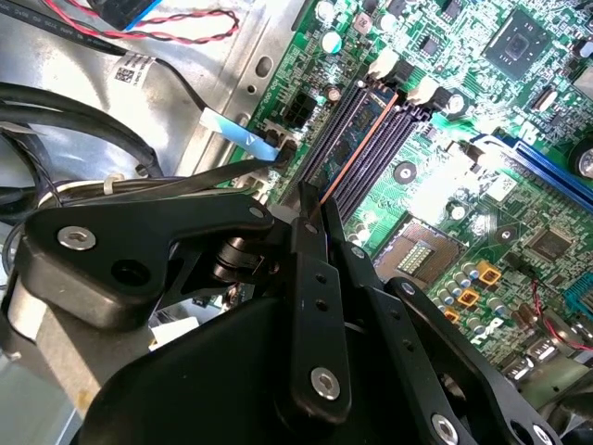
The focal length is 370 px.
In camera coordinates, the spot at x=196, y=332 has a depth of 7.0 centimetres.
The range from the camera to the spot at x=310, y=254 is 10.9 centimetres.
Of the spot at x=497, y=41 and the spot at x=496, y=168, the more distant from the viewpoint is the spot at x=496, y=168.
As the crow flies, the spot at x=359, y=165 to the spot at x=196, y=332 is 13.1 centimetres.
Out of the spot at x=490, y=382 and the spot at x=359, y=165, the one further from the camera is the spot at x=359, y=165.
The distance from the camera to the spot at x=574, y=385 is 19.6 centimetres.
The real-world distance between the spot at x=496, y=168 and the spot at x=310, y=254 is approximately 13.4 centimetres.
